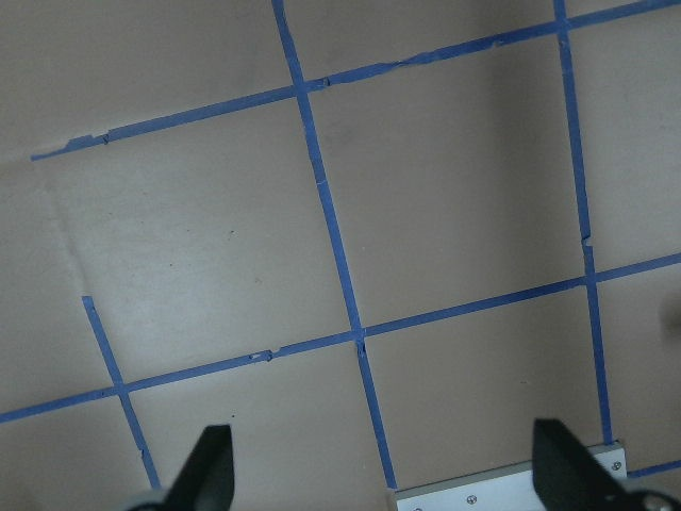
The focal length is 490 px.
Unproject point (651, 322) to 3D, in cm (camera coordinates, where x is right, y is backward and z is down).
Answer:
(31.3, -50.3, 7.2)

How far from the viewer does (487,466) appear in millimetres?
537

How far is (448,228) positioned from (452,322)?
0.10 m

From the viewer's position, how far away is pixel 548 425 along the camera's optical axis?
5.43 inches

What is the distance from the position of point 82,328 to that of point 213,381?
137 millimetres

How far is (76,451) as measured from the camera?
1.678 ft

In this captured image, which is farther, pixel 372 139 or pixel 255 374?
pixel 255 374

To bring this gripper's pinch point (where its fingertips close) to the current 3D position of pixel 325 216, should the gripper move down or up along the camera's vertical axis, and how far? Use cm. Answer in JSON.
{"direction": "up", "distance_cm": 9.4}

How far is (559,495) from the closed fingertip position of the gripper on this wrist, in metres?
0.06

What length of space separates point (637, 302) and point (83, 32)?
0.58 m

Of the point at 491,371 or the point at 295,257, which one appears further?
the point at 491,371

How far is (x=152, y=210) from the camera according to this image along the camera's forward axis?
0.46 meters

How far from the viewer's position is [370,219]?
1.529 ft

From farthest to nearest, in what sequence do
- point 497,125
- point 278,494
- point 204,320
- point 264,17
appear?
point 278,494 → point 204,320 → point 497,125 → point 264,17

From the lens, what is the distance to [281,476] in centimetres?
52.9

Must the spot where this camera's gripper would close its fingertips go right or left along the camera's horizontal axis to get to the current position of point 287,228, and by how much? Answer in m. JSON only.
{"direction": "left", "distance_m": 0.067}

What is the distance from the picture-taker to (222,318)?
48.3cm

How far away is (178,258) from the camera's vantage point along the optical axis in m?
0.47

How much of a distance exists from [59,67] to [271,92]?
7.24 inches

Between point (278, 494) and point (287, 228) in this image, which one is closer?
point (287, 228)

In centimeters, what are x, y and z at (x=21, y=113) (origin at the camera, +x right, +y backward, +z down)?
(-28.6, -43.1, -12.2)

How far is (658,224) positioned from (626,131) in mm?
98

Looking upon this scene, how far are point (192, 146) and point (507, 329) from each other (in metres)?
0.35

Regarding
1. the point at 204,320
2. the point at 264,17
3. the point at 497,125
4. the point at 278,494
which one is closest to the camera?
the point at 264,17

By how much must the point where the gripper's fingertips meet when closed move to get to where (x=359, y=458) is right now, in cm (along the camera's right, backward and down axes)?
(0.2, -36.8, 16.1)

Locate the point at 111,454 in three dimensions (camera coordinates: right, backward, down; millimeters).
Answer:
(-247, -514, 211)

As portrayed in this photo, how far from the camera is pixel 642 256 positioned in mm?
486
